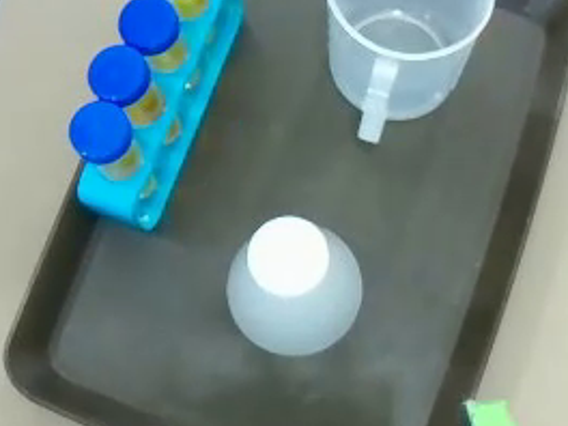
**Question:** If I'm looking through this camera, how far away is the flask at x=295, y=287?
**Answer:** 36.3 centimetres

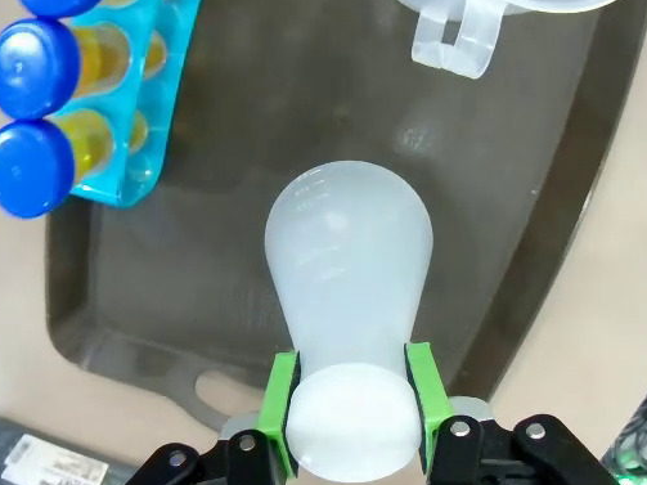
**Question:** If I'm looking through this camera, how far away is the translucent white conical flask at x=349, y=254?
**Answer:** 17.1 centimetres

